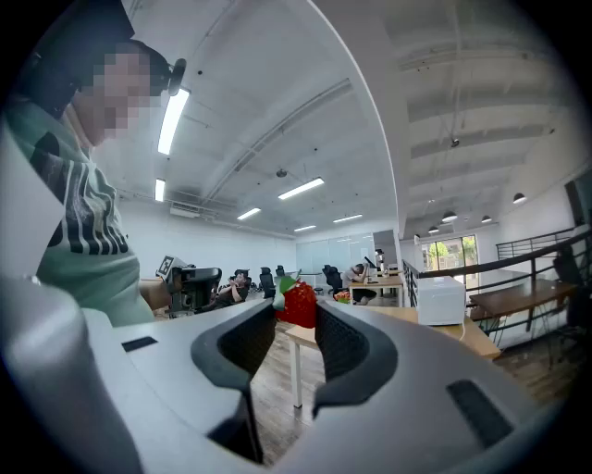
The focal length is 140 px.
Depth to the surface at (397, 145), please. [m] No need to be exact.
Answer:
0.94 meters
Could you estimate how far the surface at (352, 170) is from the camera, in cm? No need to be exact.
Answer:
361 centimeters
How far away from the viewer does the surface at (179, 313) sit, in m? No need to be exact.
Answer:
0.25 meters
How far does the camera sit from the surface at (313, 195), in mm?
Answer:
5068 millimeters
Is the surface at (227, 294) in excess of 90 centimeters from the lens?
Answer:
Yes
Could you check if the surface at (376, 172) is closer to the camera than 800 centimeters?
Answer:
Yes
